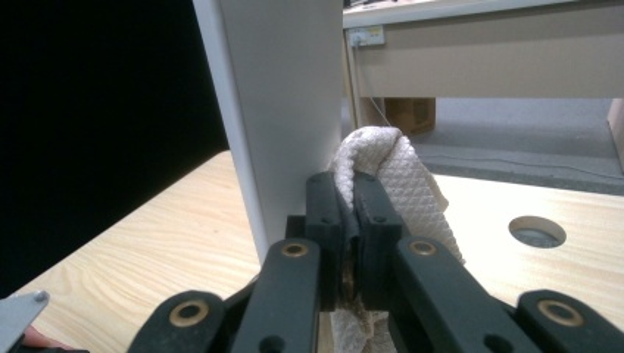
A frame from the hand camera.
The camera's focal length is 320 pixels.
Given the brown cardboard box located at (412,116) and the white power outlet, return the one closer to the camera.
white power outlet
